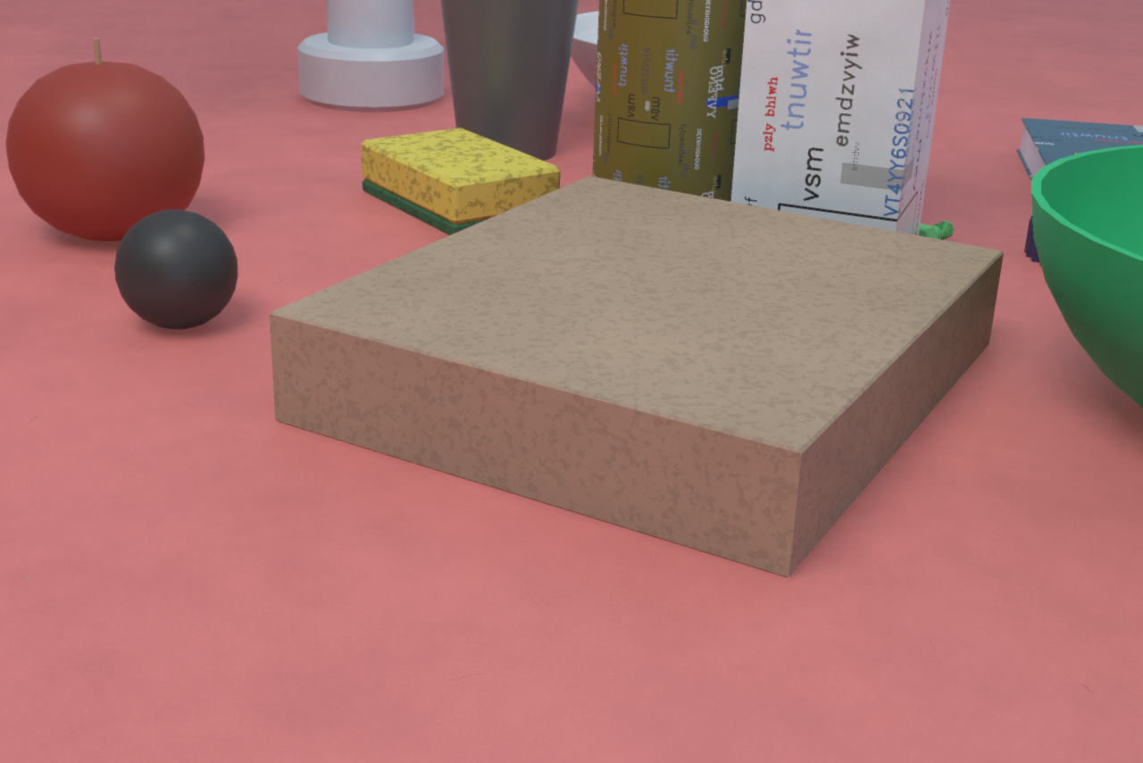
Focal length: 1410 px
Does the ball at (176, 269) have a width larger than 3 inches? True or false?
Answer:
false
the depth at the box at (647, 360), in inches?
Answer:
Maybe 15.7 inches.
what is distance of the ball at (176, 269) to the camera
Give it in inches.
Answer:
The camera is 19.1 inches from the ball at (176, 269).
